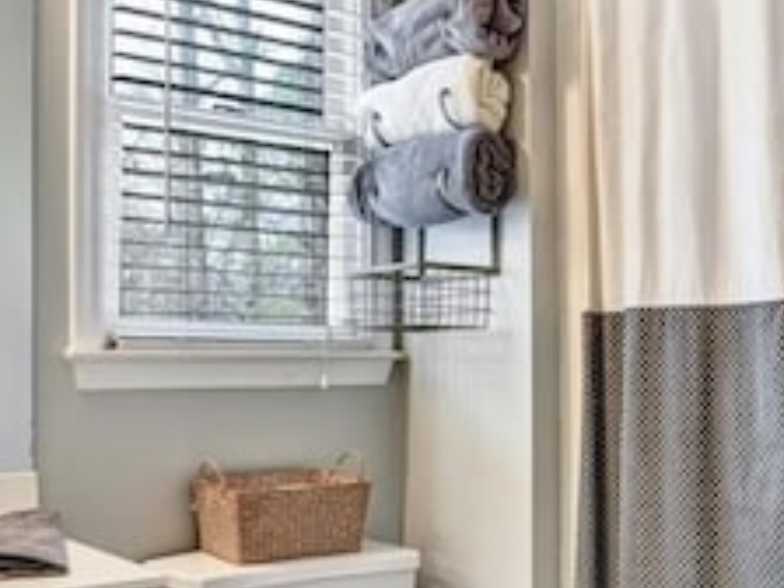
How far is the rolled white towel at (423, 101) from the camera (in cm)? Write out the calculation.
Edges: (353, 111), (512, 91)
Actual span ≈ 31.4 cm
Span in the image = √((512 − 353)² + (111 − 91)²) = 160 px
Focal length ≈ 1070 px
Depth = focal length × actual span ÷ span in the image = 1070 × 31.4 ÷ 160 = 210.0 cm
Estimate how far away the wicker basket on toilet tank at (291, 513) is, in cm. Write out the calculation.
Edges: (192, 516), (369, 510)
Actual span ≈ 34.3 cm
Span in the image = √((369 − 192)² + (516 − 510)²) = 177 px
Depth = focal length × actual span ÷ span in the image = 1070 × 34.3 ÷ 177 = 207.4 cm
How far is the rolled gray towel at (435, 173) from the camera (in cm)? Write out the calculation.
Edges: (353, 193), (516, 164)
Actual span ≈ 32.4 cm
Span in the image = √((516 − 353)² + (193 − 164)²) = 166 px
Depth = focal length × actual span ÷ span in the image = 1070 × 32.4 ÷ 166 = 208.8 cm
